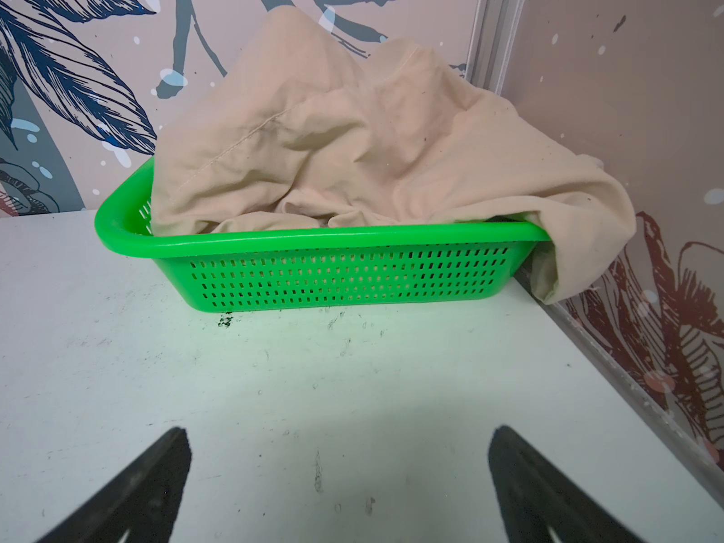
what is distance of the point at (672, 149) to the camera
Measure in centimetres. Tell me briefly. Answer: It's 24 cm away.
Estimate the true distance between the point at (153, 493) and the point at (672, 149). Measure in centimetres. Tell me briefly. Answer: I get 35 cm.
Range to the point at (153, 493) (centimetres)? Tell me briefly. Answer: It's roughly 7 cm from the lens.
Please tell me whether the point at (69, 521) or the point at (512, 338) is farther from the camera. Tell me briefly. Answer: It's the point at (512, 338).
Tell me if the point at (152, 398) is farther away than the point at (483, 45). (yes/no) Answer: No.
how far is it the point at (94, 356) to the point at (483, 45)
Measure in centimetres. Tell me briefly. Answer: Best guess: 53 cm.
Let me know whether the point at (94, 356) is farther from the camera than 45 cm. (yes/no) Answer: No.
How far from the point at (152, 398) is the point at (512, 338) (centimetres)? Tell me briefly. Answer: It's about 28 cm.
